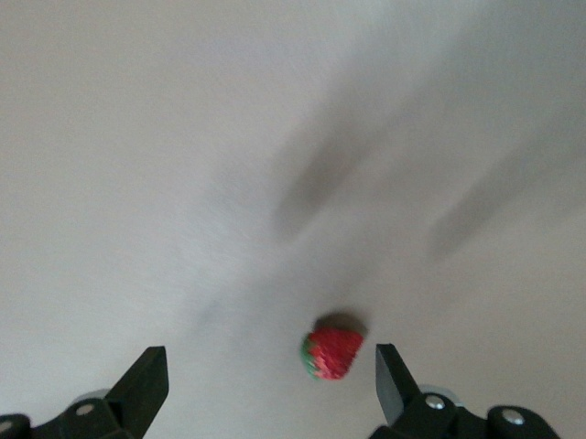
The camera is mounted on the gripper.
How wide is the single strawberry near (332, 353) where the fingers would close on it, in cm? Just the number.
3.6
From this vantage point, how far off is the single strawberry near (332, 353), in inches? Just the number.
8.9
